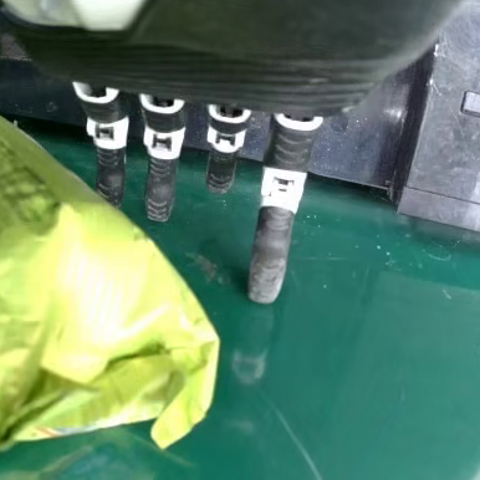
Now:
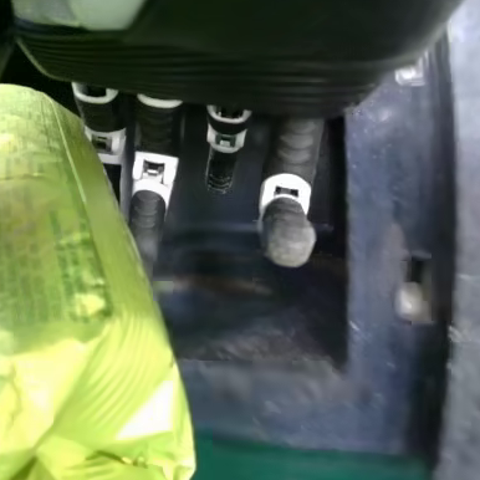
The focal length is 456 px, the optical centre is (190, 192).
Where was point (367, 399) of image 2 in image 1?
[346, 118]
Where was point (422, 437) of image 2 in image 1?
[393, 164]
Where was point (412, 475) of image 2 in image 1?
[380, 202]
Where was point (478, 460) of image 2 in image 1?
[446, 181]
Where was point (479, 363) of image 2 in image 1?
[455, 78]
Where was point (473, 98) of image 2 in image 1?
out of view
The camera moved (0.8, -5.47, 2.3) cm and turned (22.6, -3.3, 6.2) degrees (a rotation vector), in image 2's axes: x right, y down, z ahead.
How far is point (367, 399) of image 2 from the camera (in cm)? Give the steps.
Same point in image 1: (346, 118)
Lens distortion: too large to triangulate
Depth ≈ 18.1 cm
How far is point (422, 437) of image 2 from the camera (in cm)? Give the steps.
Same point in image 1: (393, 164)
Lens distortion: too large to triangulate
Depth ≈ 16.8 cm
